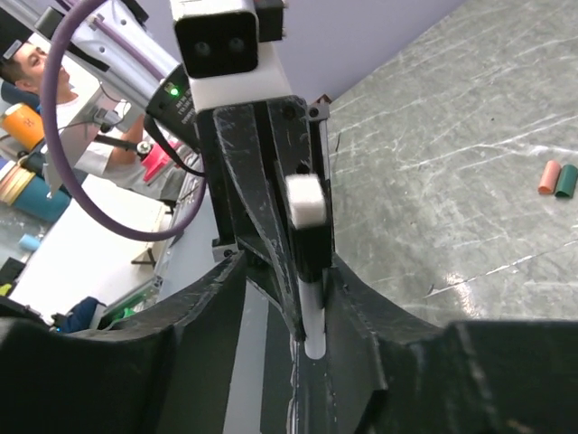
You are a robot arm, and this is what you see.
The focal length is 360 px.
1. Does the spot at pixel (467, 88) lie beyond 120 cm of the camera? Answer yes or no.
no
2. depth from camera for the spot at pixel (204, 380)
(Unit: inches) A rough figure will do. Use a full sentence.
The range from the camera to the spot at pixel (204, 380) is 3 in.
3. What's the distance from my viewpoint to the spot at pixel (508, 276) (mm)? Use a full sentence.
The depth of the spot at pixel (508, 276) is 314 mm.
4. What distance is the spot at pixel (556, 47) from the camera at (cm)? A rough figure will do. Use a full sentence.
Looking through the camera, the spot at pixel (556, 47) is about 42 cm away.
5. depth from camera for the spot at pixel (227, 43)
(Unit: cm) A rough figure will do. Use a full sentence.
The spot at pixel (227, 43) is at a depth of 19 cm.
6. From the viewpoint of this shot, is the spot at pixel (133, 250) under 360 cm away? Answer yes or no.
yes
